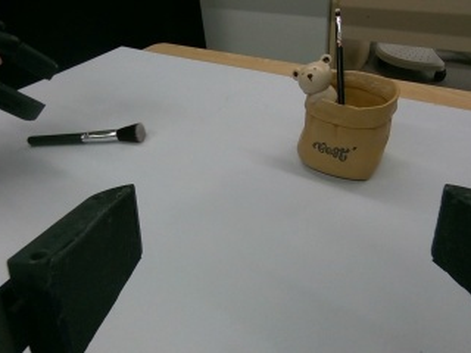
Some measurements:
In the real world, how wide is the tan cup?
About 7.2cm.
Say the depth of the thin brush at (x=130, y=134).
About 37.1cm.
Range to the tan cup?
About 26.9cm.
